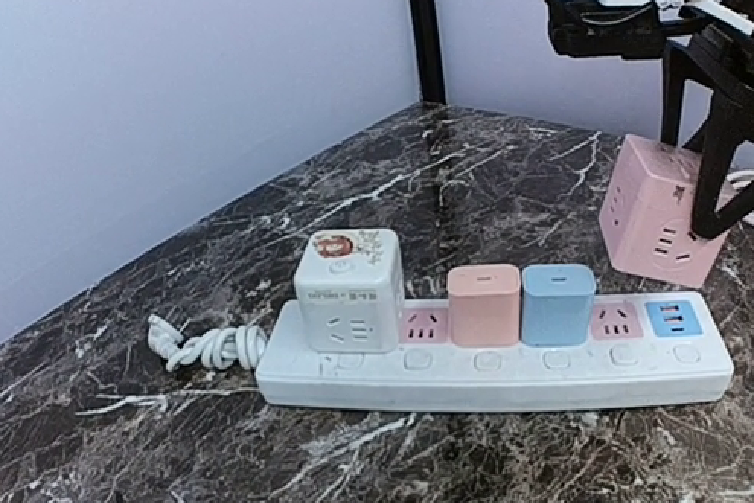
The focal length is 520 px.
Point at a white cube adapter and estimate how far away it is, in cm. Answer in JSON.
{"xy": [349, 291], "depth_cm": 29.1}
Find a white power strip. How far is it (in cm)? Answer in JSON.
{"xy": [670, 366], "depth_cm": 26.0}
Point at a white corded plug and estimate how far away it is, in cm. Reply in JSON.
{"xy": [221, 348], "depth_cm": 35.6}
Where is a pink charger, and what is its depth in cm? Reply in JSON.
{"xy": [485, 291], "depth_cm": 28.5}
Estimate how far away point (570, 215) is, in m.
0.46
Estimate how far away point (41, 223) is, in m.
0.48
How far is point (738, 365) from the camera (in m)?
0.28
